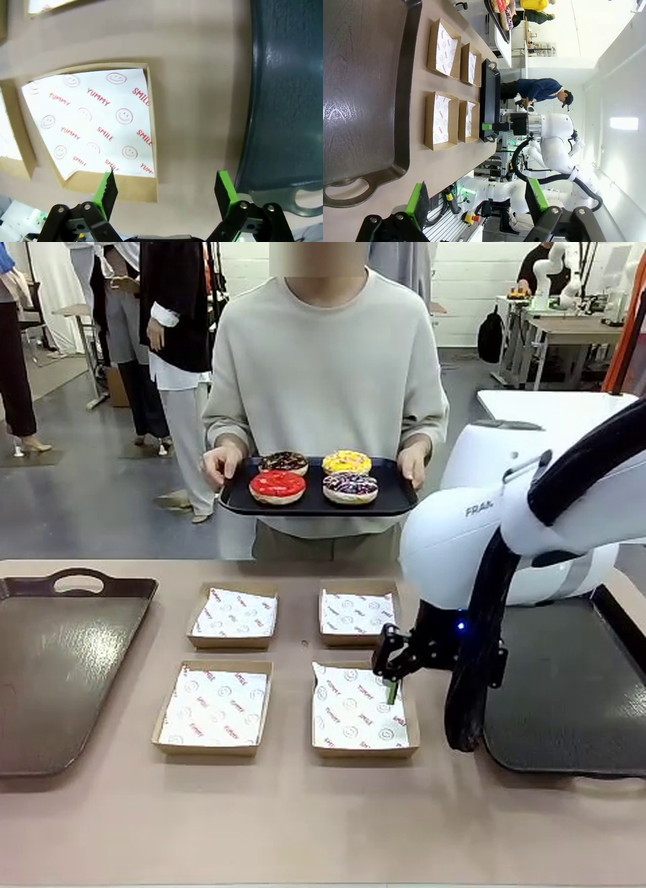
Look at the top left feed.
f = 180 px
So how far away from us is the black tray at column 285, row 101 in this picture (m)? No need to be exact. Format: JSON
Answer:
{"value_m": 0.15}
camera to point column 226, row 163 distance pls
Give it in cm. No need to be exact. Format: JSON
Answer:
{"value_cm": 19}
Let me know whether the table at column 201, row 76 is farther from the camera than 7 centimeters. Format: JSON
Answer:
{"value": true}
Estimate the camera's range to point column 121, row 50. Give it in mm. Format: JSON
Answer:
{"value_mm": 156}
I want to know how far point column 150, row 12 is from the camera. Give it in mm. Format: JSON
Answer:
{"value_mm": 138}
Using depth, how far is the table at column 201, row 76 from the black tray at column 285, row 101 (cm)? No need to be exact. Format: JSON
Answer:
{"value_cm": 9}
